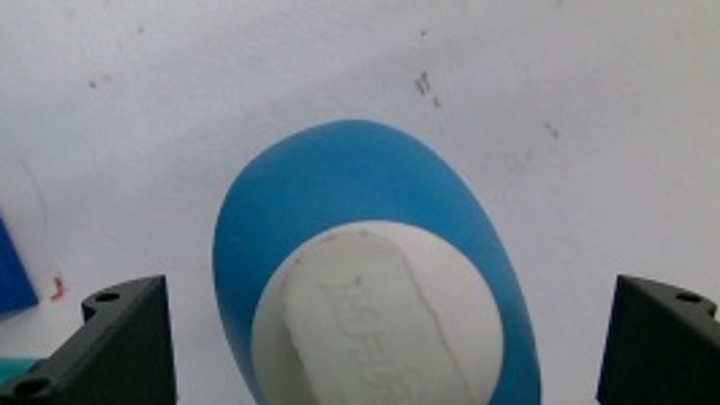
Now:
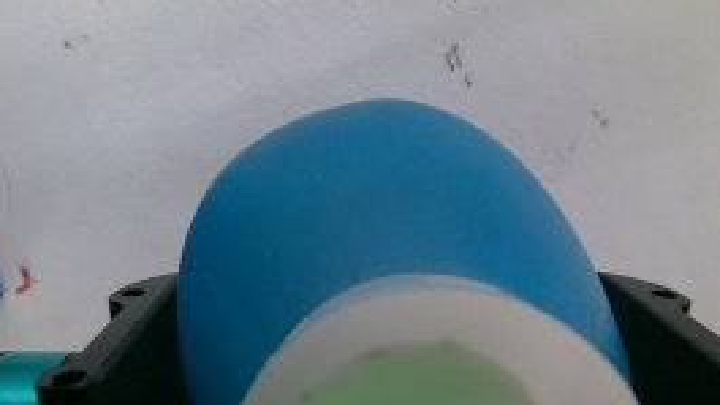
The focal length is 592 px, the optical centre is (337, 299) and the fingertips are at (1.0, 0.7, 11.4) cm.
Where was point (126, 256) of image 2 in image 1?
[146, 266]
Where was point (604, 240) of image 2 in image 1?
[561, 234]
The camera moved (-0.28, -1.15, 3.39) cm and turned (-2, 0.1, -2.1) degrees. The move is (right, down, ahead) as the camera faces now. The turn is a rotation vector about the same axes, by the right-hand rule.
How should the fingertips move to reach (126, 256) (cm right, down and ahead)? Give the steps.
Match in image 1: (146, 266)
Lens distortion: small
With the camera's turn undone = (146, 266) rotated by (2, -0.1, 2.1) degrees = (146, 238)
Disparity in x = 146 − 126 = 20 px
Pixels from centre = 146 − 337 = -191 px
Depth = (focal length × move right − pixels from centre × move ahead) / disparity = (592 × (-0.28) − (-191) × 3.39) / 20 = (-165.76 − (-647.49)) / 20 = 481.73 / 20 = 24.1 cm
Right of the camera = (x − centre x) × depth / focal length = (126 − 337) × 24.1 / 592 = -8.6 cm
Down from the camera = (y − centre y) × depth / focal length = (256 − 299) × 24.1 / 592 = -1.8 cm
From the fingertips = (right, down, depth) − fingertips = (-8.6, -1.8, 24.1) − (1.0, 0.7, 11.4) = (-9.6, -2.5, 12.7) cm
Would closing now pinch that exact spot? no
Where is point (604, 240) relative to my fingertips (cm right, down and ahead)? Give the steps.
Match in image 1: (561, 234)
Lens distortion: small
With the camera's turn undone = (561, 234) rotated by (2, -0.1, 2.1) degrees = (563, 221)
Disparity in x = 563 − 604 = -41 px
Pixels from centre = 563 − 337 = 226 px
Depth = (focal length × move right − pixels from centre × move ahead) / disparity = (592 × (-0.28) − 226 × 3.39) / (-41) = (-165.76 − 766.14) / (-41) = -931.9 / (-41) = 22.7 cm
Right of the camera = (x − centre x) × depth / focal length = (604 − 337) × 22.7 / 592 = 10.2 cm
Down from the camera = (y − centre y) × depth / focal length = (240 − 299) × 22.7 / 592 = -2.3 cm
From the fingertips = (right, down, depth) − fingertips = (10.2, -2.3, 22.7) − (1.0, 0.7, 11.4) = (9.2, -3.0, 11.3) cm
Would closing now pinch that exact spot? no
